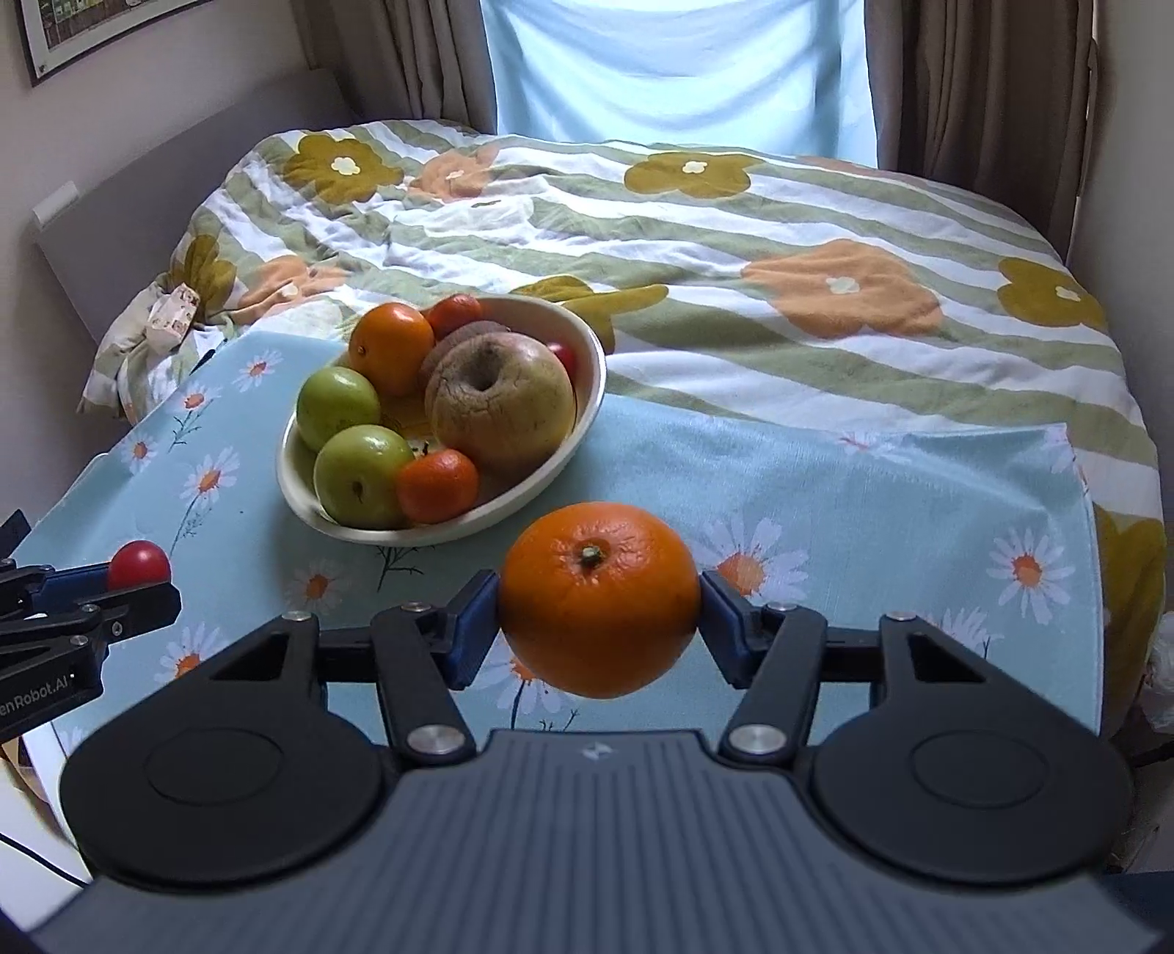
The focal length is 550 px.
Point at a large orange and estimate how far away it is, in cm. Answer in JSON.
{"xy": [601, 591], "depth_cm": 11.4}
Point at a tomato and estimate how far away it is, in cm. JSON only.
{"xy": [140, 564], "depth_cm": 15.8}
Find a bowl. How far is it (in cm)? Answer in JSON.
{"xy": [540, 319], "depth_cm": 34.4}
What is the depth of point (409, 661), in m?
0.077
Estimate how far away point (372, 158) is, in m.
1.227
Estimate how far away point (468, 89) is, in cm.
139.8
